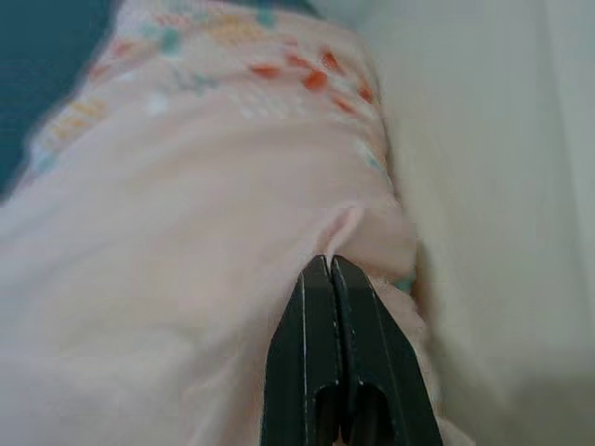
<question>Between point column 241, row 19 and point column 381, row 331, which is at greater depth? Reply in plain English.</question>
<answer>When point column 241, row 19 and point column 381, row 331 are compared by camera distance, the farther is point column 241, row 19.</answer>
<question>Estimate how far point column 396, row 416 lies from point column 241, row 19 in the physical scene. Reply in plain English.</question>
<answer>Taking depth into account, point column 241, row 19 and point column 396, row 416 are 40.9 cm apart.</answer>
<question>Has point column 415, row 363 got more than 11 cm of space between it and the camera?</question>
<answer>no</answer>
